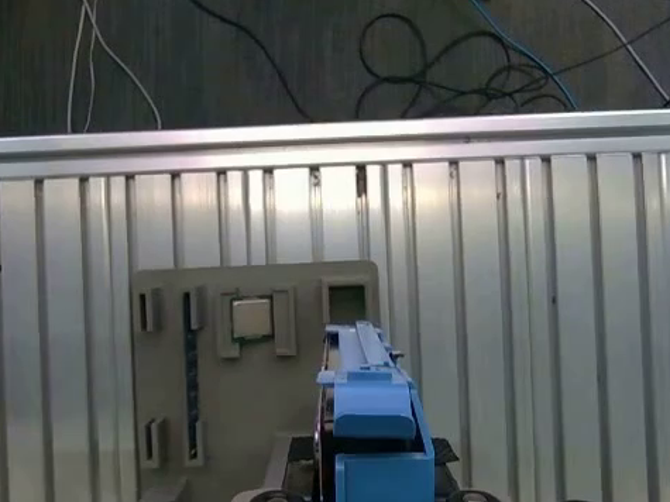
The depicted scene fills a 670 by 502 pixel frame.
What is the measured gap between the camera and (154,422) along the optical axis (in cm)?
45.5

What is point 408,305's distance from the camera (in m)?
0.48

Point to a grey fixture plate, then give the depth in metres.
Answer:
(256, 370), 0.470 metres

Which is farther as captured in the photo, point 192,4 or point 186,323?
point 192,4

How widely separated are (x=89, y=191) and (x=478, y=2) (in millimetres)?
1145

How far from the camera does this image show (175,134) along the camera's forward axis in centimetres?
48.1

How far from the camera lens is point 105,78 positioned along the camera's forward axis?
1324 millimetres

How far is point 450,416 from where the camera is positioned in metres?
0.48

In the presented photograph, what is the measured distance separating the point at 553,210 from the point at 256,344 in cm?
28.0

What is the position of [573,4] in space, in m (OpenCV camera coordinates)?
(0.570, -0.589, 1.331)

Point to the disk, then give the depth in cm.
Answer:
[380, 461], 12.1 cm

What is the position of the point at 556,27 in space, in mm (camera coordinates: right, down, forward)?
(529, -534, 1330)

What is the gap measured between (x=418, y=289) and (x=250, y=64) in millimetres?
1001

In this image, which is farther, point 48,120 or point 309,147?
point 48,120

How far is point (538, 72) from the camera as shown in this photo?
132.7 cm

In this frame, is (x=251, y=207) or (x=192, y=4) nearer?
(x=251, y=207)

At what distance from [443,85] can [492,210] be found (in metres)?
0.92

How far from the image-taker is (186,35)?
1.32 meters

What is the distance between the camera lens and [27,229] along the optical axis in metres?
0.48
